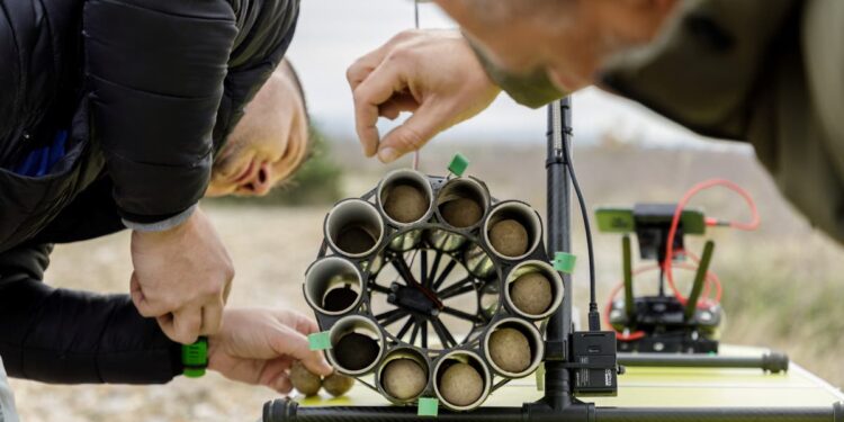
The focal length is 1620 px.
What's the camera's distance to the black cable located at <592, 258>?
approximately 5.1 feet

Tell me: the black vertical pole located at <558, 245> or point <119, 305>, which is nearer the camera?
the black vertical pole located at <558, 245>

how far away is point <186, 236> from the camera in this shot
approximately 5.4 feet

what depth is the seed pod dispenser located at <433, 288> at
approximately 5.2 feet

